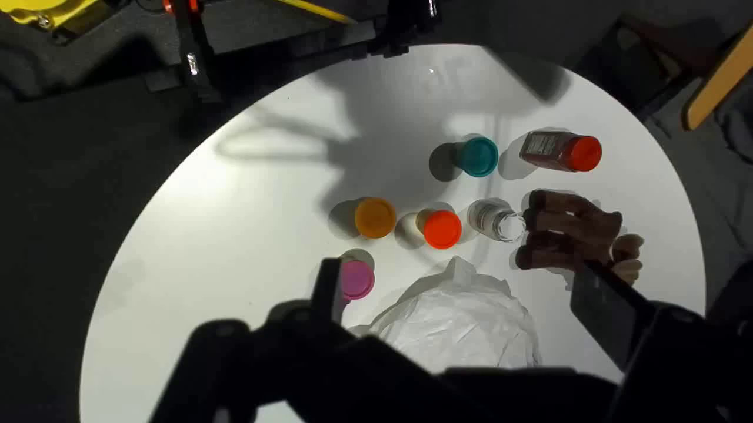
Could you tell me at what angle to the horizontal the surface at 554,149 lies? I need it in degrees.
88°.
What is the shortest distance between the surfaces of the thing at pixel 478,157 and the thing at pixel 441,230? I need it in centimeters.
5 centimeters.
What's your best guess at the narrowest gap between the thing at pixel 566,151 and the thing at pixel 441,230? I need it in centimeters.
14 centimeters.
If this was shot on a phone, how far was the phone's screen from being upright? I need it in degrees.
72°.
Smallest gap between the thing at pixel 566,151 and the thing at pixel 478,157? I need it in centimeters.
7 centimeters.
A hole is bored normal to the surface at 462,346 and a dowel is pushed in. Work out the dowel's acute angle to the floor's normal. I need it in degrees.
2°.
